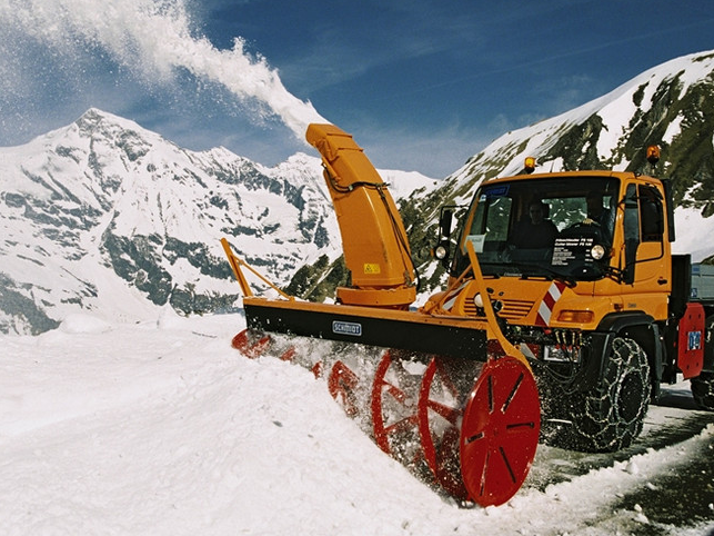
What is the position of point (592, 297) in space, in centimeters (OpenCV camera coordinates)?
(236, 29, 644)

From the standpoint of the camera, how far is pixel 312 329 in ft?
22.1

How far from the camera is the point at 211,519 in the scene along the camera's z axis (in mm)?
4527

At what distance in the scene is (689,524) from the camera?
5037 millimetres

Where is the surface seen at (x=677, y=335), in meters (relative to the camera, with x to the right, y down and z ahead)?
(3.93, 0.82, 7.86)

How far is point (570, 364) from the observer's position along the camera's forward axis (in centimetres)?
613

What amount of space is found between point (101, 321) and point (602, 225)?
30.6 feet

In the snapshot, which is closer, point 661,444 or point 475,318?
point 475,318

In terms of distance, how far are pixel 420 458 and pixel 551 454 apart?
1.74 metres

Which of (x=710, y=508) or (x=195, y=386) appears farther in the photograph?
(x=195, y=386)

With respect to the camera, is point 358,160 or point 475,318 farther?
point 358,160

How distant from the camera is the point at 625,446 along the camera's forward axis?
22.2 feet

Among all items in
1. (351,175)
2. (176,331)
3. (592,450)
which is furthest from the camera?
(176,331)

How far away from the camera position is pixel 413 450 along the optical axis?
5803 millimetres

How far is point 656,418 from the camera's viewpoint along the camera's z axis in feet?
27.6

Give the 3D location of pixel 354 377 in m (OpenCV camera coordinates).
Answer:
(-0.02, 1.08, 6.41)

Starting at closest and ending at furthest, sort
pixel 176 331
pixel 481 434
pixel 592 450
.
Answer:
pixel 481 434 → pixel 592 450 → pixel 176 331

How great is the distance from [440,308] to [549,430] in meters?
1.95

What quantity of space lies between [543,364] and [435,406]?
1375 millimetres

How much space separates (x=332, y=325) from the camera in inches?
256

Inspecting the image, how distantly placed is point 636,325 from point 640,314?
5.1 inches

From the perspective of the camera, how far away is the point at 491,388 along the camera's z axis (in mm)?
5170

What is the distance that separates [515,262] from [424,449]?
246 cm
